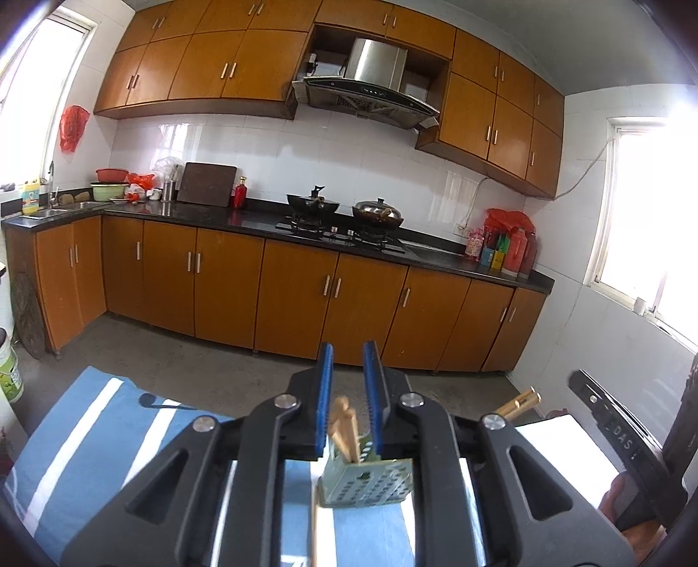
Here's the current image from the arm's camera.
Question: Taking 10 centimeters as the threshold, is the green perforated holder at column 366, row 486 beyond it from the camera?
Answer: yes

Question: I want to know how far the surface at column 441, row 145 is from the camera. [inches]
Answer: Around 56.6 inches.

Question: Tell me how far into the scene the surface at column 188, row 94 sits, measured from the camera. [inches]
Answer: 43.0 inches, roughly.

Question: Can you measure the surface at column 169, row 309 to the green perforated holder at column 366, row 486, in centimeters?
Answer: Close to 152.3 centimeters.

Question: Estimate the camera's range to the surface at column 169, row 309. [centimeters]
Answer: Roughly 132.5 centimeters.

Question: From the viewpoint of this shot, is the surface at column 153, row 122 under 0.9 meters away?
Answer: no

